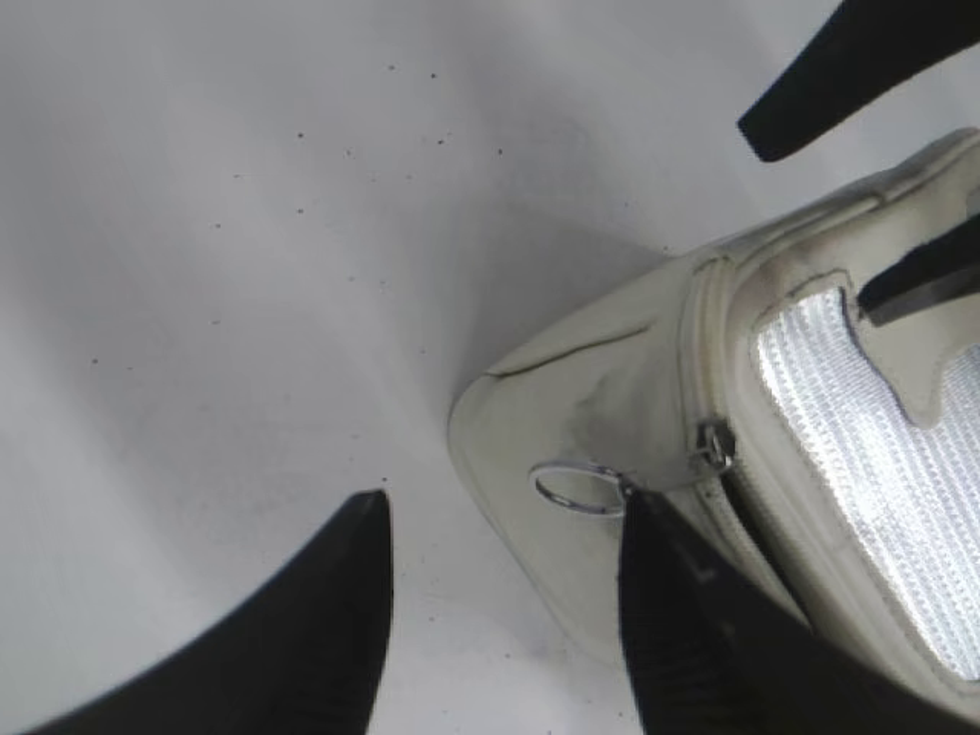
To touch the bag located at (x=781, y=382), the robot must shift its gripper 67 millimeters right, 2 millimeters up and 67 millimeters forward.
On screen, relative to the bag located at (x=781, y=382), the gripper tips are lower.
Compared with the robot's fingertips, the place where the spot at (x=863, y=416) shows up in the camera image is higher.
